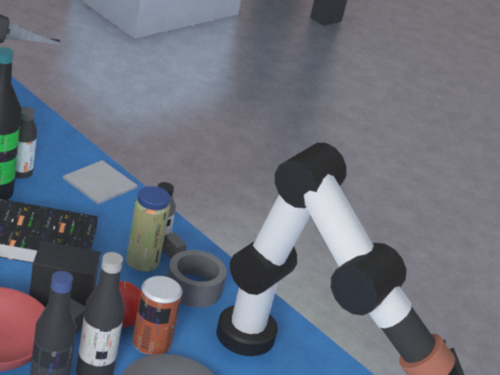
**Point <406, 352> is how far from the can at <157, 315>?**
About 0.41 metres.

**What distance is there between the box at <67, 262> and point <351, 142>?**
approx 2.28 metres

**What's the depth of the can at <157, 315> in this frame?**
It's 1.86 metres away.

